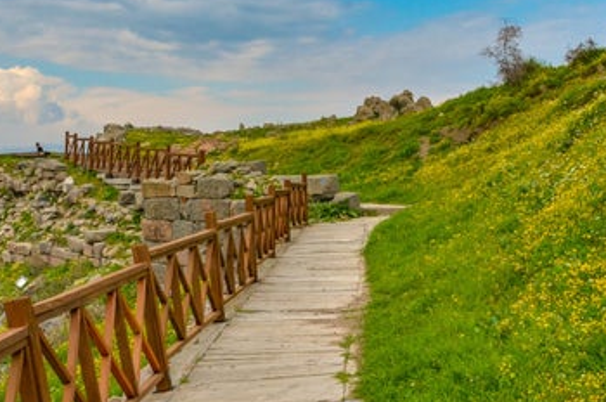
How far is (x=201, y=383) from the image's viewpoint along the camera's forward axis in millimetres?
7407

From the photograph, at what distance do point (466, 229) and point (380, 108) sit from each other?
1447 inches

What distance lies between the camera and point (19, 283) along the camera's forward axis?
20272mm

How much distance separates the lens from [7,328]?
4.48 meters

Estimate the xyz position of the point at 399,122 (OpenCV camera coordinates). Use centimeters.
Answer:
(529, -430, 3844)

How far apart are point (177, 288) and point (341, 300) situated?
10.5 ft

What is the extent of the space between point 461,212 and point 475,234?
9.23ft

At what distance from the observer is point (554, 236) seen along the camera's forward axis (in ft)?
29.7

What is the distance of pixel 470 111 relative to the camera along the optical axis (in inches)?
1328

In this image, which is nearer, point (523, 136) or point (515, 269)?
point (515, 269)

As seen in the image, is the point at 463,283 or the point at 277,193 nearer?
the point at 463,283

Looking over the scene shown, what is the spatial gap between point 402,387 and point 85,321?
292 centimetres

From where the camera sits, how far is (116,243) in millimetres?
19793

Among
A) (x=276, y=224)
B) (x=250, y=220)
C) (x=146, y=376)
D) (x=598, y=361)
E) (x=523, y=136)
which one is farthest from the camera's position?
(x=523, y=136)

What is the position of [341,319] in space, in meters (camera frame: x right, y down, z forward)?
(0.55, 1.70, 9.67)

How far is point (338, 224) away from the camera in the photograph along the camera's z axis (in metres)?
19.9

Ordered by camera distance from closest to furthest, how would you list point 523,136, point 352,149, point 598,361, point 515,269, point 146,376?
1. point 598,361
2. point 146,376
3. point 515,269
4. point 523,136
5. point 352,149

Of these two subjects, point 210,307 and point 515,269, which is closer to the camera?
point 515,269

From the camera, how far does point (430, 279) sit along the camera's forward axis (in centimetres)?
1017

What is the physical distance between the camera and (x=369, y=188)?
29.5 m

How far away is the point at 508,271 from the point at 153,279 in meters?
4.58

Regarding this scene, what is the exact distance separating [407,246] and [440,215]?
6.52 feet

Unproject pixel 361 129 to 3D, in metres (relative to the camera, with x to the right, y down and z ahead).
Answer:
(3.28, -4.05, 39.61)
